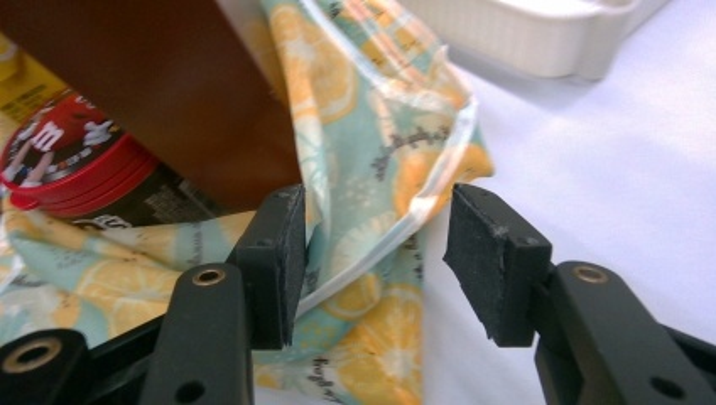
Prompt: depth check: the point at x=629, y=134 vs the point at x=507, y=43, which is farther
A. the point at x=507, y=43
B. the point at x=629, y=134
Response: A

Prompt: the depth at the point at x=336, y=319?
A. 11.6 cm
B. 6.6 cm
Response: A

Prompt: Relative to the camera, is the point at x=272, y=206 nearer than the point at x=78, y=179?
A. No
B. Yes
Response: B

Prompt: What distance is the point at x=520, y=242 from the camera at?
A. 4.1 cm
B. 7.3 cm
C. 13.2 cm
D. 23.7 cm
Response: B

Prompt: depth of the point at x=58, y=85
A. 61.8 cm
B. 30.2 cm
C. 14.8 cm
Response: C

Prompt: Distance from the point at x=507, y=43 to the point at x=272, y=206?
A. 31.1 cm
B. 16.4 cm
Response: B

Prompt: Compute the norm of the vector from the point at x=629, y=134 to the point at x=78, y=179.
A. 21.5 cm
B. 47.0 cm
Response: A

